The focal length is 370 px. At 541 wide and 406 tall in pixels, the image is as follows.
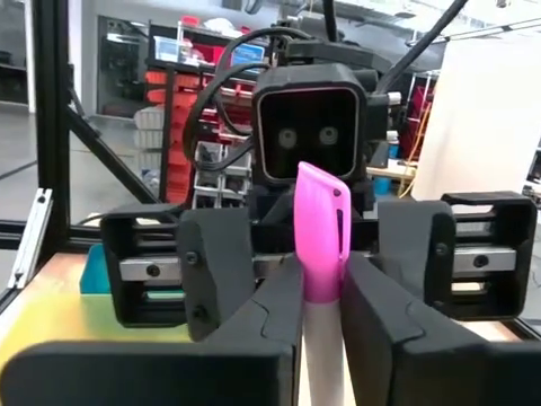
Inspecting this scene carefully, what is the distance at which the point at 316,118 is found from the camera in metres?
0.16

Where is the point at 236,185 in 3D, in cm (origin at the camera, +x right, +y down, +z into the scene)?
(-21.0, -10.8, 225.6)

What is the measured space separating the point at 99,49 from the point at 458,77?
16.908ft

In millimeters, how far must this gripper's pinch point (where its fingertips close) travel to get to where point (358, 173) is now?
71

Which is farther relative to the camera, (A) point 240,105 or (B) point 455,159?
(A) point 240,105

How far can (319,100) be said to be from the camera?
0.514ft

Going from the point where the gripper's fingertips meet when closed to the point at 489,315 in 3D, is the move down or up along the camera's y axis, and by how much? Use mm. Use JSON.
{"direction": "down", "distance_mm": 30}

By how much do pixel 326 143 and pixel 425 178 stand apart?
0.45m

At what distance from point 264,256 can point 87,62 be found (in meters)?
5.45

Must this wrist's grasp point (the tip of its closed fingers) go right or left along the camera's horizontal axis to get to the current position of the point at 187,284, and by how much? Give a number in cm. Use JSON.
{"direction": "left", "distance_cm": 4.6}

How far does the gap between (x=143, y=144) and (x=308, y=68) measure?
2.56 metres

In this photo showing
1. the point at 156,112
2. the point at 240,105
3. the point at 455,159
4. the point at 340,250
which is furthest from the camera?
the point at 156,112

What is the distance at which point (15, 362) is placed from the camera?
0.117 ft

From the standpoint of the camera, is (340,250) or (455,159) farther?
(455,159)

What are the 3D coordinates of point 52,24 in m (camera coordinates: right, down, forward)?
(-0.291, -0.239, 0.490)

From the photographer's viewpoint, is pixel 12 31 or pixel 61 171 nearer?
pixel 61 171

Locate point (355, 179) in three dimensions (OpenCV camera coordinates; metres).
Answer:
(0.039, -0.011, 0.166)

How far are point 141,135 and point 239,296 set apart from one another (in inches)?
102.24

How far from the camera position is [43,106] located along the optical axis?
52.0cm

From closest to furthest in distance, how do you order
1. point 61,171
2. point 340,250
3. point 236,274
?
point 340,250
point 236,274
point 61,171

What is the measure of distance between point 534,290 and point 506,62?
2.77 metres

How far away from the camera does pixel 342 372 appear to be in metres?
0.11

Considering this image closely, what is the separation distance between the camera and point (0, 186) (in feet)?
9.44

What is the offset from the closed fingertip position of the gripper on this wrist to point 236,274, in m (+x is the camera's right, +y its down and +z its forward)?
(-0.026, 0.007, 0.025)

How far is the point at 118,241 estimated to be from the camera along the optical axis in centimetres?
16.4

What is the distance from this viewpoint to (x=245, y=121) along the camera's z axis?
2.13 meters

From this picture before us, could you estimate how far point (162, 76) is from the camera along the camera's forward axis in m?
2.41
